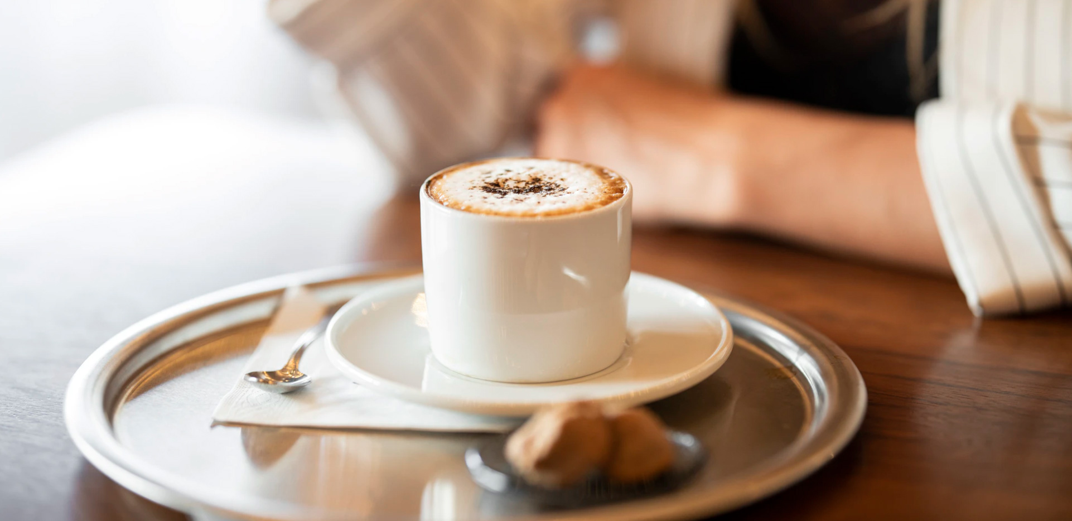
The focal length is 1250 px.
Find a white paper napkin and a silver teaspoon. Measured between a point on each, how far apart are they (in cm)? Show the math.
White paper napkin: pixel (328, 388), depth ≈ 46.6 cm
Silver teaspoon: pixel (290, 368), depth ≈ 48.0 cm
Offset in the image plane ≈ 1.8 cm
Depth offset = 48.0 − 46.6 = 1.4 cm
Straight-line distance = √(offset in the image plane² + depth offset²) = √(1.8² + 1.4²) = 2.3 cm
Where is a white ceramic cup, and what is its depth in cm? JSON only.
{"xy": [525, 289], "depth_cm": 44.9}
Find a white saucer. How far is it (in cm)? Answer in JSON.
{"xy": [633, 379], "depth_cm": 45.8}
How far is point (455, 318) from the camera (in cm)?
46.1
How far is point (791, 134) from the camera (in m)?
0.699
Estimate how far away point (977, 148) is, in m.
0.581
